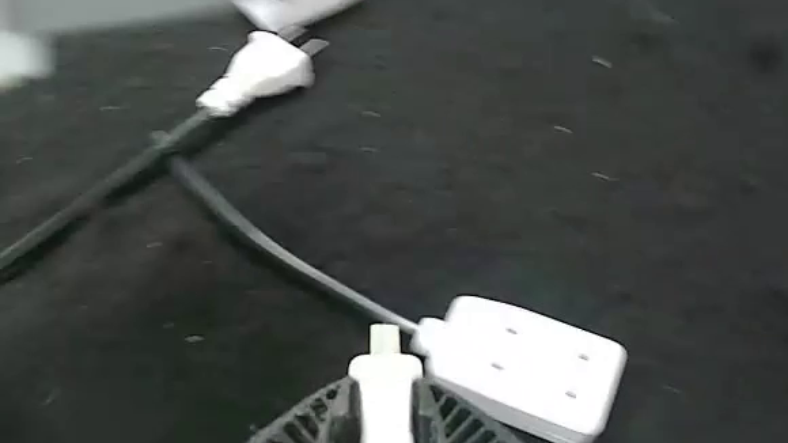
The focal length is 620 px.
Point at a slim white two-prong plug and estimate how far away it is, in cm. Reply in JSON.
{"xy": [261, 71], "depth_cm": 23.0}
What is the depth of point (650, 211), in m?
0.214
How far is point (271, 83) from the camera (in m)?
0.232
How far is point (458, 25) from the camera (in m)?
0.253
